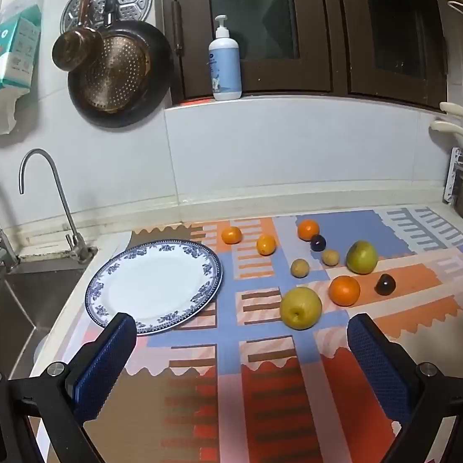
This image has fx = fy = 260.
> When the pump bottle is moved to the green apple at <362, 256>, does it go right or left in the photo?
Right
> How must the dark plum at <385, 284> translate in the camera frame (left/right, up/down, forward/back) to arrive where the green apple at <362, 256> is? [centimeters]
Left: 2.3 cm, up: 3.7 cm, forward: 3.3 cm
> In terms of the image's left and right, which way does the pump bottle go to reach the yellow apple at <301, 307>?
Right
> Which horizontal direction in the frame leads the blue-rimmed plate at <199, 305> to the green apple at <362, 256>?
Right
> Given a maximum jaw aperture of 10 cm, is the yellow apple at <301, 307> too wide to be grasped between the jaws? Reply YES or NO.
NO
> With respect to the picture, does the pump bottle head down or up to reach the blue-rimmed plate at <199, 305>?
Down
